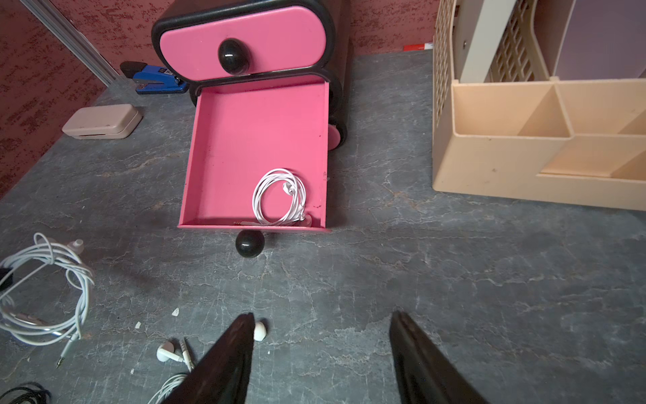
Input: what sideways move puts the gripper in line with the top drawer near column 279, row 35 in centimeters?
Output: It's 3.9 centimeters left.
Input: The black knob near column 232, row 51: offset from the fingertips, in the hand frame in centimeters?
Output: Looks like 8.3 centimeters left, 10.7 centimeters up and 18.5 centimeters forward.
Input: up/down in my cam frame to face the top drawer
Output: It's up.
Input: Would moving the gripper 40 centimeters in its pointing direction leave it still before the top drawer? (Y/N)
Output: N.
